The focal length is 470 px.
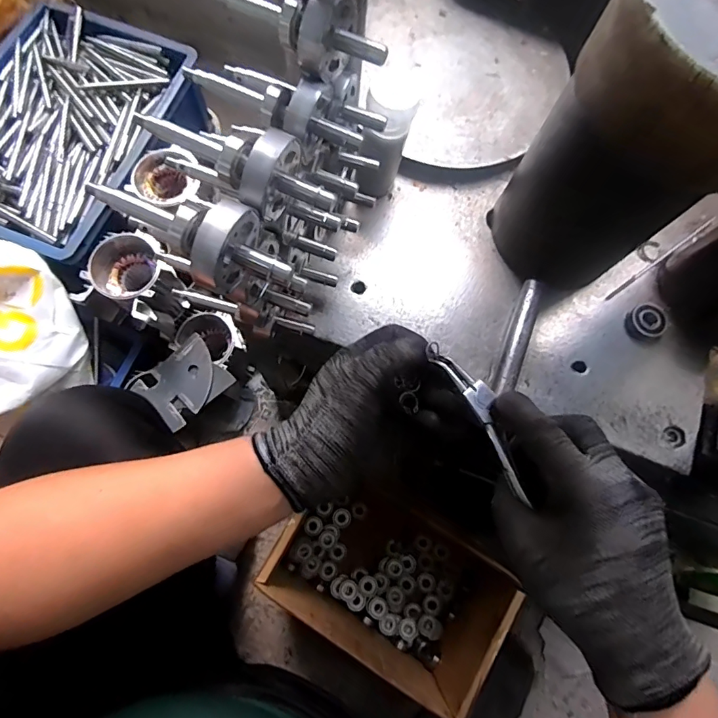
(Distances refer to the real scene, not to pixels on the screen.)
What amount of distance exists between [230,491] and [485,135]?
0.43 meters

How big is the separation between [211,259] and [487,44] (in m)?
0.47

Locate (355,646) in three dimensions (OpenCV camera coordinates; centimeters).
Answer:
(-0.6, 37.0, 61.6)

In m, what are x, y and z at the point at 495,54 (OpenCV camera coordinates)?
(0.154, -0.347, 0.525)

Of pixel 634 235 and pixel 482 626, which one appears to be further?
pixel 482 626

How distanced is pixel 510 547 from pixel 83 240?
0.65m

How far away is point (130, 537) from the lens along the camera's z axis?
30.9 cm

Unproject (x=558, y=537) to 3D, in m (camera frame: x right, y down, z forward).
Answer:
(0.116, 0.103, 0.280)

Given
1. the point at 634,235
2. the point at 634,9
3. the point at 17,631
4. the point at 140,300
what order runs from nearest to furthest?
1. the point at 634,9
2. the point at 17,631
3. the point at 634,235
4. the point at 140,300

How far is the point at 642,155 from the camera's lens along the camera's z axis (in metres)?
0.30

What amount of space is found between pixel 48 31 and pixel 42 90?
0.370ft

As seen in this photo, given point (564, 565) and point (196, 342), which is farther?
point (196, 342)

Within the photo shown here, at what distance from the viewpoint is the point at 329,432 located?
307 millimetres

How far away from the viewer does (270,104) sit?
30.6cm

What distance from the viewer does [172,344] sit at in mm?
739

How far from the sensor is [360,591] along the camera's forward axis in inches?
30.09

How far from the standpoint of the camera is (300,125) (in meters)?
0.29

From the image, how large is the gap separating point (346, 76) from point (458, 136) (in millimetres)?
204

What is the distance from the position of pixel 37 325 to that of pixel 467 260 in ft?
1.88

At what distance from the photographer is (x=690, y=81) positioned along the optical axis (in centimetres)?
23.7

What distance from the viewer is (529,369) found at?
1.486 ft

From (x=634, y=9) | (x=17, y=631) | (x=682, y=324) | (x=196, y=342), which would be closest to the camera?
(x=634, y=9)

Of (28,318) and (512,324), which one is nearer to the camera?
(512,324)
